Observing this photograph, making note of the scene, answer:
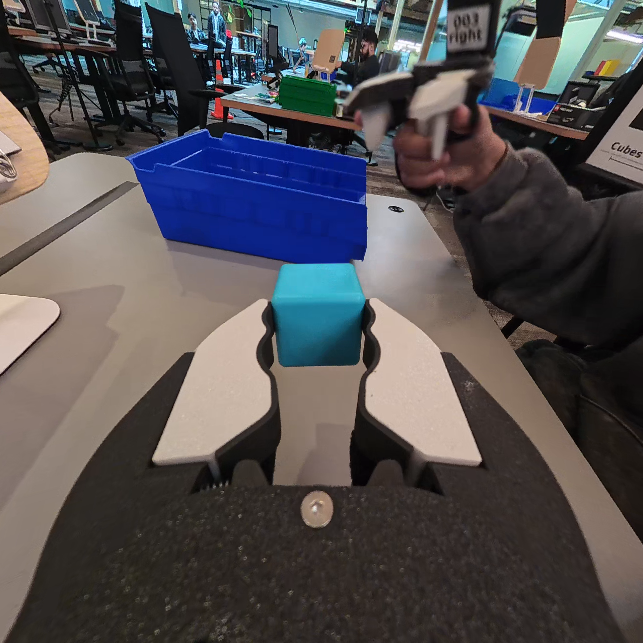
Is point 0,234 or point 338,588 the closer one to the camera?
point 338,588

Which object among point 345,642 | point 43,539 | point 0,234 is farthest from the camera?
point 0,234

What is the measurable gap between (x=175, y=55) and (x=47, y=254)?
1.995 metres

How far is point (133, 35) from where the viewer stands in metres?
2.458

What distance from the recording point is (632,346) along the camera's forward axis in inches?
12.71

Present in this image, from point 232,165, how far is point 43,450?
47.2cm

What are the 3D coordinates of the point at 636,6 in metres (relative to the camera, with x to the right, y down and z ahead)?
(4.286, -4.281, 3.667)

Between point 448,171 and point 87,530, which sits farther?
point 448,171

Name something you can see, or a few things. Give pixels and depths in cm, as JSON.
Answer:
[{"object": "teal cube", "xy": [317, 314], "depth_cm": 12.0}, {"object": "grey table", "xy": [139, 278], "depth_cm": 31.8}]

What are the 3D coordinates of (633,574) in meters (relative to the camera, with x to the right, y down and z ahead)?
(0.204, 0.166, 0.176)

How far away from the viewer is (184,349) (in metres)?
0.255

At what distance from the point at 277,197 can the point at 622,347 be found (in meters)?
0.492

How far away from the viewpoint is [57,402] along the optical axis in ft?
0.670

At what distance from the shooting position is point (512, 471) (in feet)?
0.192

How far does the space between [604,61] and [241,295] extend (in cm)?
655.6

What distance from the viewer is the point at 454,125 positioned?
0.869 ft

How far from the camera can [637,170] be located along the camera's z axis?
0.490 meters

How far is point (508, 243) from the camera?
0.366 m
